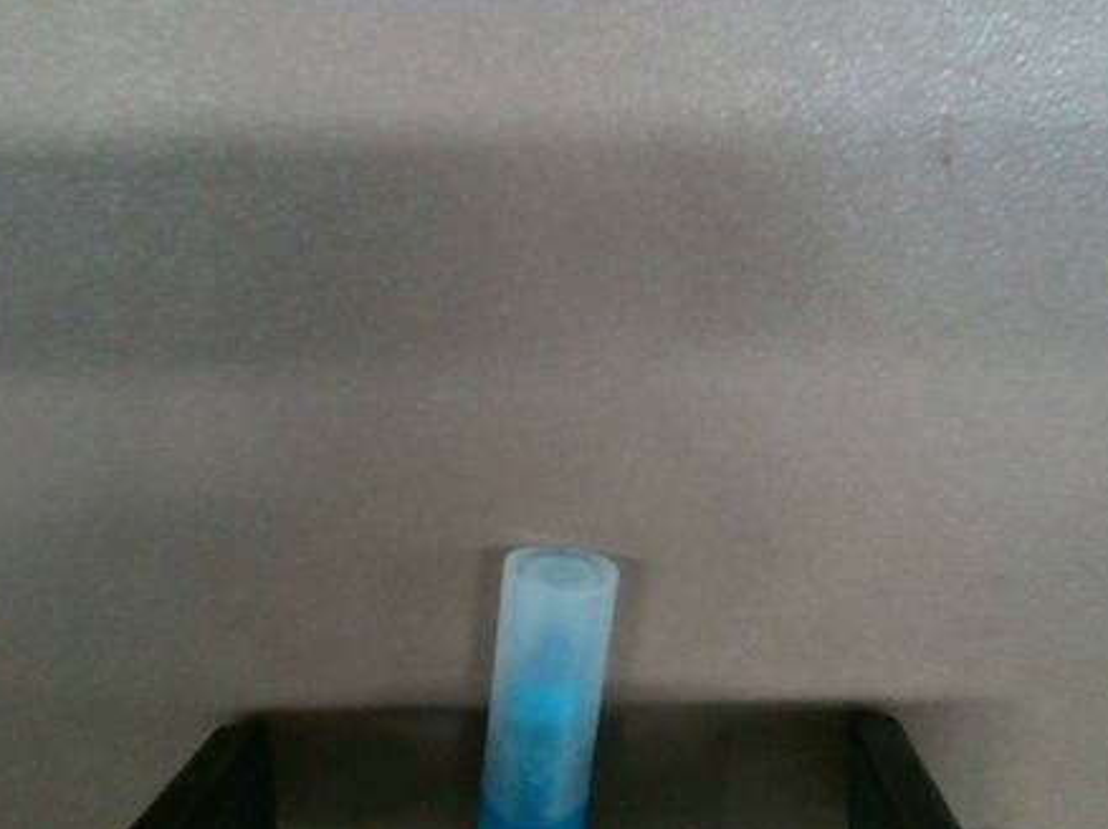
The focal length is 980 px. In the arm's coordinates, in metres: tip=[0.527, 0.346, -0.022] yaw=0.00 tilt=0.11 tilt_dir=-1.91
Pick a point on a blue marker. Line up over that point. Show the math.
Blue marker: pixel (555, 617)
Where the gripper would land: (561, 736)
Offset right in the picture ≈ 0.003 m
Offset up in the picture ≈ 0.034 m
Picture right, in the arm's axes = (cos(yaw), sin(yaw)) = (cos(0.00), sin(0.00)) = (1.000, 0.000)
Picture up, in the arm's axes = (-sin(yaw), cos(yaw)) = (0.000, 1.000)
Move = offset right × picture right + offset up × picture up = 0.003 × (1.000, 0.000) + 0.034 × (0.000, 1.000) = (0.003, 0.034) m
Target = tip + move = (0.527, 0.346) + (0.003, 0.034) = (0.530, 0.380) m
Length of the move = √(0.003² + 0.034²) = 0.034 m
Lined up already (within 0.02 m)? 0.034 ≥ 0.02, so no
